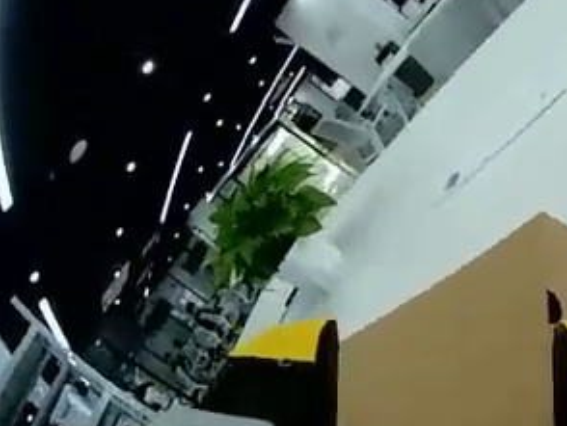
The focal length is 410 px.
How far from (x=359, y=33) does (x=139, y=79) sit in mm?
3261

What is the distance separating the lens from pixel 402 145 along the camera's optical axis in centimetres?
113.6

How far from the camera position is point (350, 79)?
18.356 ft

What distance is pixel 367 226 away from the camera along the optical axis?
983 millimetres

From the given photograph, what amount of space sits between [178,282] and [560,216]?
21.511ft

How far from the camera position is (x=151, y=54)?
3.66 metres

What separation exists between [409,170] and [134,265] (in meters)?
5.87

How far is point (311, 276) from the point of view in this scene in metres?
0.98

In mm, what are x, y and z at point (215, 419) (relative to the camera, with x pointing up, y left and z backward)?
(-42, 17, -75)

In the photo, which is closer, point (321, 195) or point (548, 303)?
point (548, 303)

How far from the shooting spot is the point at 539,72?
1.734 ft

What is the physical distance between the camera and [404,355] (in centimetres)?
28.5

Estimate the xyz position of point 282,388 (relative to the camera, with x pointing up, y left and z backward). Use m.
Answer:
(-0.039, 0.003, -0.086)

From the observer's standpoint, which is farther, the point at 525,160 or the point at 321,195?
the point at 321,195

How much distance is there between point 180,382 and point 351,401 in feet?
21.45

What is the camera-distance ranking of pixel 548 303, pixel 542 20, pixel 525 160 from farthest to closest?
pixel 542 20, pixel 525 160, pixel 548 303

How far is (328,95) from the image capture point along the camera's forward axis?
5.67 metres

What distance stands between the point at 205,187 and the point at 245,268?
5.44 m

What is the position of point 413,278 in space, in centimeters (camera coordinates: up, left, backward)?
(-10.0, -18.7, -57.5)

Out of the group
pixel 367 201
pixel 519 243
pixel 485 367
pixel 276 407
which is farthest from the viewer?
pixel 367 201

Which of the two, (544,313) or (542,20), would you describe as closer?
(544,313)

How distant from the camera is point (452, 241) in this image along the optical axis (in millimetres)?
521

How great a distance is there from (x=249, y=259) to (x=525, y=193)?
59.5 cm
